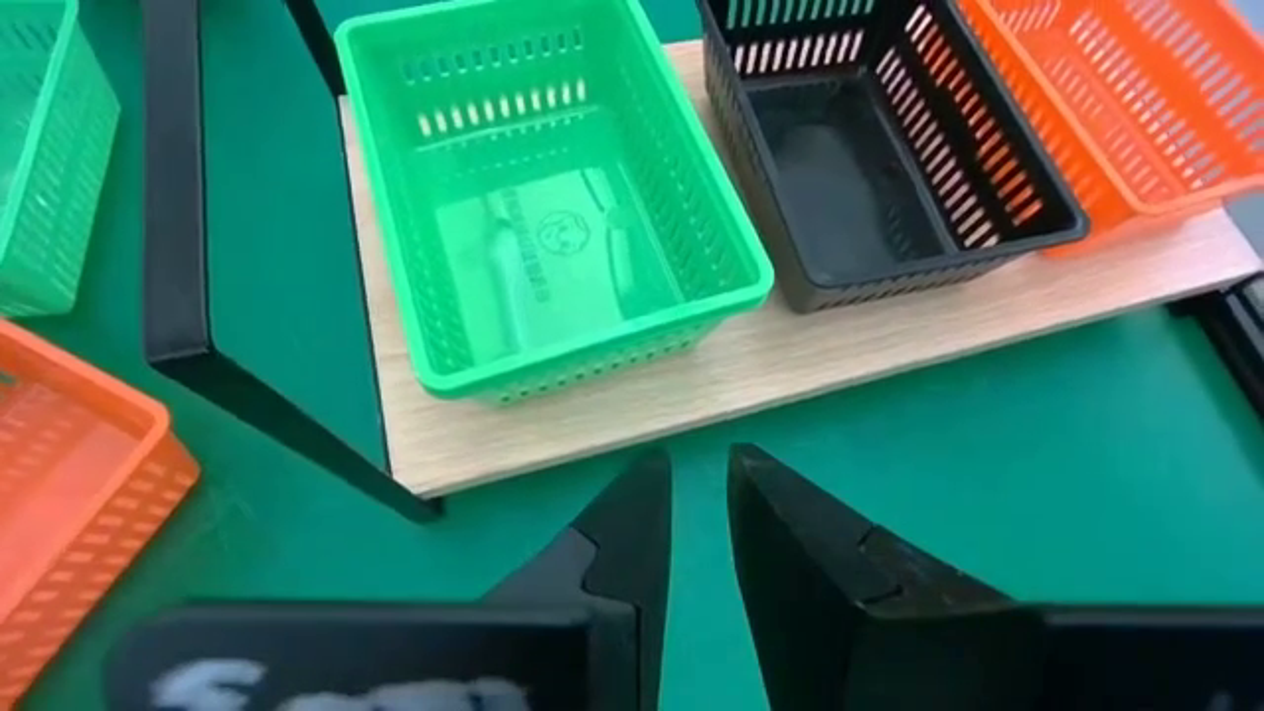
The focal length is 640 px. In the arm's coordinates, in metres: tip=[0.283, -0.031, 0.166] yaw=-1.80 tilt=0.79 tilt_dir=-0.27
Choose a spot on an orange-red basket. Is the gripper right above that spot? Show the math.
Orange-red basket: pixel (107, 441)
Where the gripper would land: (640, 581)
Offset right in the image ≈ -0.226 m
Offset up in the image ≈ 0.051 m
Image right, in the arm's axes = (cos(yaw), sin(yaw)) = (cos(-1.80), sin(-1.80)) = (-0.227, -0.974)
Image up, in the arm's axes = (-sin(yaw), cos(yaw)) = (0.974, -0.227)
Move = offset right × image right + offset up × image up = -0.226 × (-0.227, -0.974) + 0.051 × (0.974, -0.227) = (0.101, 0.209) m
Goal = tip + move = (0.283, -0.031) + (0.101, 0.209) = (0.384, 0.178) m
Length of the move = √(0.101² + 0.209²) = 0.232 m
Lined up (within 0.02 m)? 0.232 ≥ 0.02, so no
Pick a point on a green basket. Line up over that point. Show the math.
Green basket: pixel (577, 255)
Where the gripper would land: (640, 581)
Offset right in the image ≈ -0.030 m
Offset up in the image ≈ 0.122 m
Image right, in the arm's axes = (cos(yaw), sin(yaw)) = (cos(-1.80), sin(-1.80)) = (-0.227, -0.974)
Image up, in the arm's axes = (-sin(yaw), cos(yaw)) = (0.974, -0.227)
Move = offset right × image right + offset up × image up = -0.030 × (-0.227, -0.974) + 0.122 × (0.974, -0.227) = (0.126, 0.002) m
Goal = tip + move = (0.283, -0.031) + (0.126, 0.002) = (0.409, -0.029) m
Length of the move = √(0.126² + 0.002²) = 0.126 m
Lined up to begin with (within 0.02 m)? 0.126 ≥ 0.02, so no
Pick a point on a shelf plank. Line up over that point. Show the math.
Shelf plank: pixel (779, 356)
Where the gripper would land: (640, 581)
Offset right in the image ≈ 0.054 m
Offset up in the image ≈ 0.084 m
Image right, in the arm's axes = (cos(yaw), sin(yaw)) = (cos(-1.80), sin(-1.80)) = (-0.227, -0.974)
Image up, in the arm's axes = (-sin(yaw), cos(yaw)) = (0.974, -0.227)
Move = offset right × image right + offset up × image up = 0.054 × (-0.227, -0.974) + 0.084 × (0.974, -0.227) = (0.070, -0.072) m
Goal = tip + move = (0.283, -0.031) + (0.070, -0.072) = (0.353, -0.103) m
Length of the move = √(0.070² + (-0.072)²) = 0.100 m
Lined up to begin with (within 0.02 m)? 0.100 ≥ 0.02, so no
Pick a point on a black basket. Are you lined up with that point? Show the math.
Black basket: pixel (905, 188)
Where the gripper would land: (640, 581)
Offset right in the image ≈ 0.120 m
Offset up in the image ≈ 0.169 m
Image right, in the arm's axes = (cos(yaw), sin(yaw)) = (cos(-1.80), sin(-1.80)) = (-0.227, -0.974)
Image up, in the arm's axes = (-sin(yaw), cos(yaw)) = (0.974, -0.227)
Move = offset right × image right + offset up × image up = 0.120 × (-0.227, -0.974) + 0.169 × (0.974, -0.227) = (0.137, -0.155) m
Goal = tip + move = (0.283, -0.031) + (0.137, -0.155) = (0.420, -0.186) m
Length of the move = √(0.137² + (-0.155)²) = 0.207 m
Lined up (within 0.02 m)? 0.207 ≥ 0.02, so no
